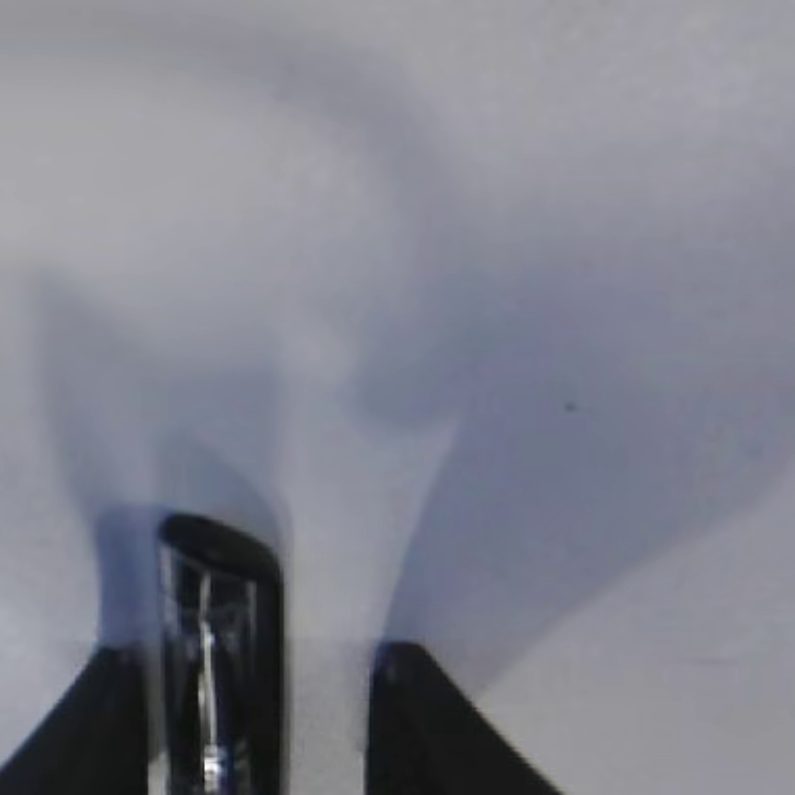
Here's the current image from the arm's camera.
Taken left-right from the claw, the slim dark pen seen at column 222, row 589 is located 0.3 cm to the left.
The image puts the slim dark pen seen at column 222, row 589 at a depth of 10.6 cm.
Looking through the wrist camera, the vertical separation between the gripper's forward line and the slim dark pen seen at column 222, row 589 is 1.7 cm up.
